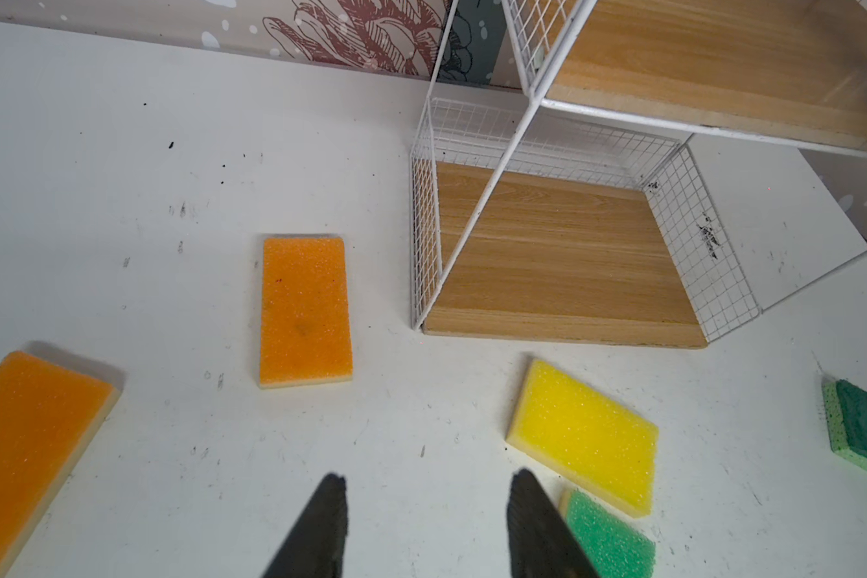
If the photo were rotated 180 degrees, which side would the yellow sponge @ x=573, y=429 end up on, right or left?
left
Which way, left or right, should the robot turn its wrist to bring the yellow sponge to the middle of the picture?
right
